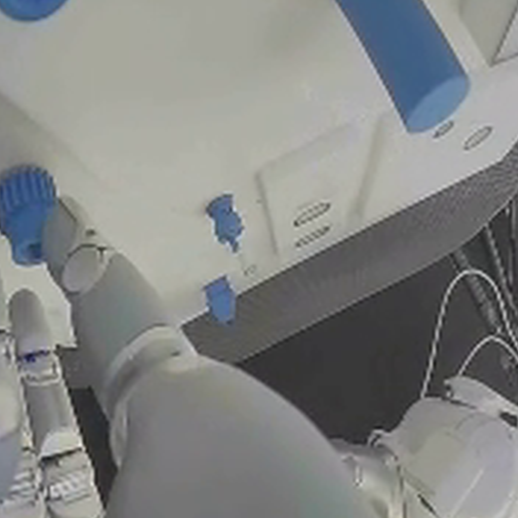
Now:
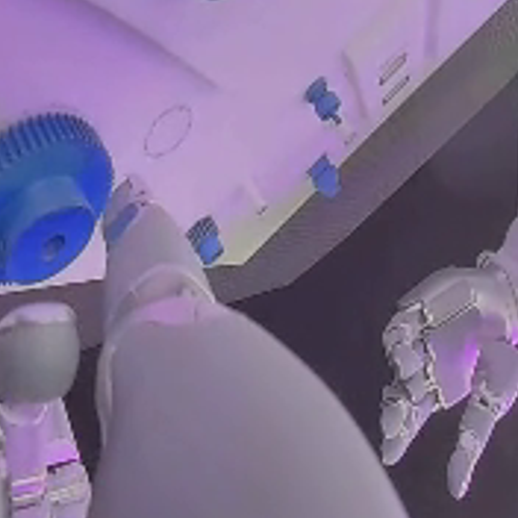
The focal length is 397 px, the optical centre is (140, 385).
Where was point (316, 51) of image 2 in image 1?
[223, 162]
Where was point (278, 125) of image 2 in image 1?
[166, 228]
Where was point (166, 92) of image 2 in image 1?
[15, 143]
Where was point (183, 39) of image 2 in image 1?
[22, 80]
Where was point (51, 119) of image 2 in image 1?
out of view
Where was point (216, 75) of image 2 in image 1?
[73, 141]
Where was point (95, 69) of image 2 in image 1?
out of view
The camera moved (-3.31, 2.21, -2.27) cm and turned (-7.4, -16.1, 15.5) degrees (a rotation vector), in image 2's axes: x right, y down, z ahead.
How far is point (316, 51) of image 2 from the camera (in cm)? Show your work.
In image 1: (223, 162)
Lens distortion: too large to triangulate
Depth by eye ~ 15.3 cm
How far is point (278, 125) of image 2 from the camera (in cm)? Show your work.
In image 1: (166, 228)
Lens distortion: too large to triangulate
Depth by eye ~ 19.7 cm
